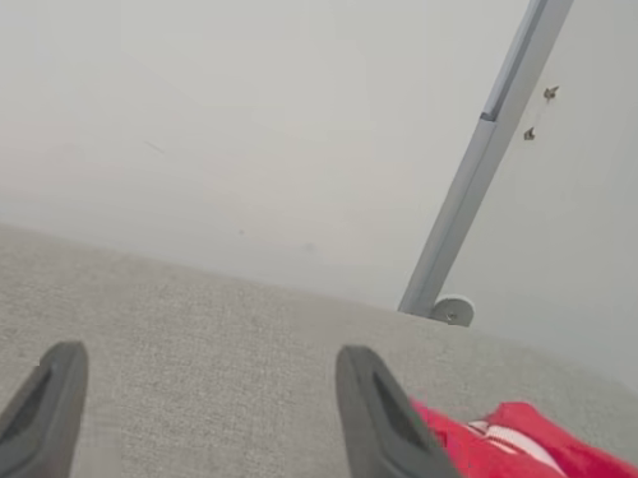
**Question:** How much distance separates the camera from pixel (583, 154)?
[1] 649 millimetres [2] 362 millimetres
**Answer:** 1

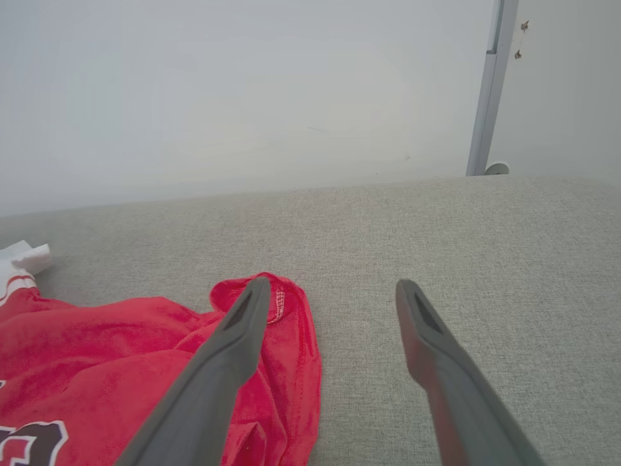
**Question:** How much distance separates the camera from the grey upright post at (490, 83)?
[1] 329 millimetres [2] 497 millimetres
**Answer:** 2

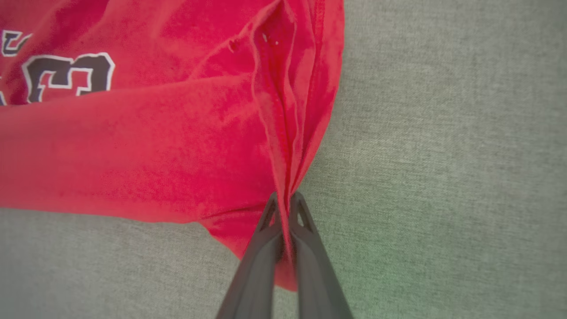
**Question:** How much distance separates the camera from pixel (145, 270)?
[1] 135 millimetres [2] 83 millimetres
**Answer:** 1

